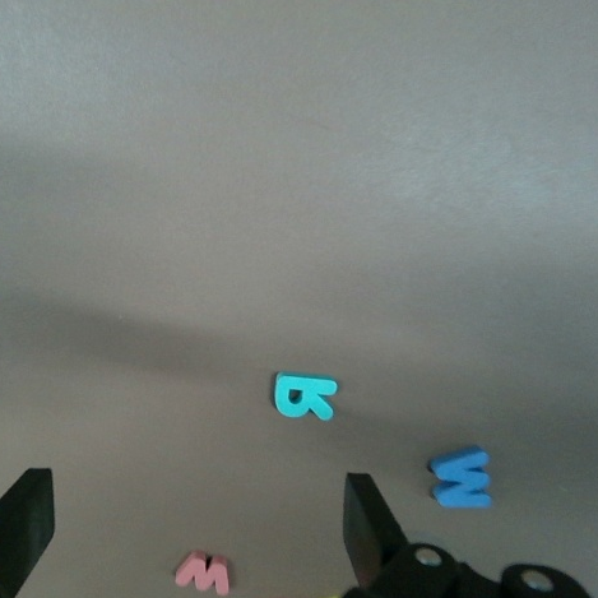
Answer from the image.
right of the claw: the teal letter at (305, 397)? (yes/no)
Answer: yes
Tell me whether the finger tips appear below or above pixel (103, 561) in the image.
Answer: above
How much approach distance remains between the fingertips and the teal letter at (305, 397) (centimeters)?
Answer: 11.8
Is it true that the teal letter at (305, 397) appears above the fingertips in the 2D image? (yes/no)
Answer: yes
